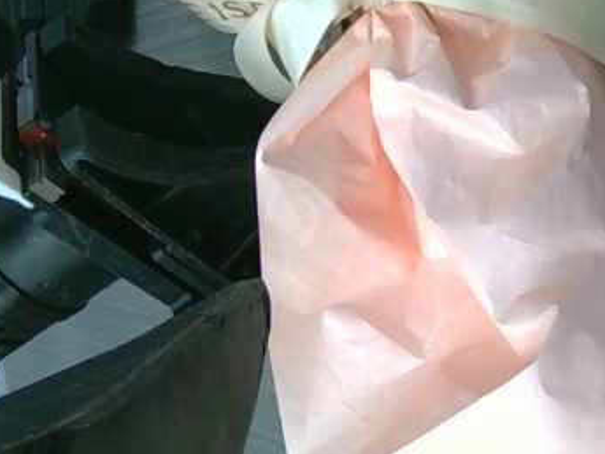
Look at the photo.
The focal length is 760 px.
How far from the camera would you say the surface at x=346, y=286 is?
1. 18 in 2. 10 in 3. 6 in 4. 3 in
2
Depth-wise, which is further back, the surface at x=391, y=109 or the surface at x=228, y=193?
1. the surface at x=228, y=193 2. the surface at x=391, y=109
1
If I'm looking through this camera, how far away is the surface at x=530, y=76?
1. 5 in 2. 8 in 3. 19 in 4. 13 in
2
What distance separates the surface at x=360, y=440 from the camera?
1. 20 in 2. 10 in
2
